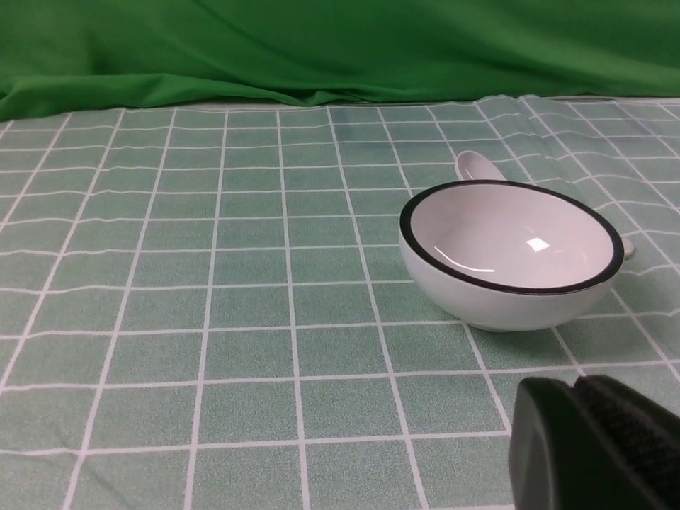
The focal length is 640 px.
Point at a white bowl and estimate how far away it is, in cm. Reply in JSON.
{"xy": [509, 256], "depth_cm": 36.7}
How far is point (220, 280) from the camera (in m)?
0.383
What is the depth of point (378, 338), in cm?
34.4
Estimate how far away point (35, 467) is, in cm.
27.2
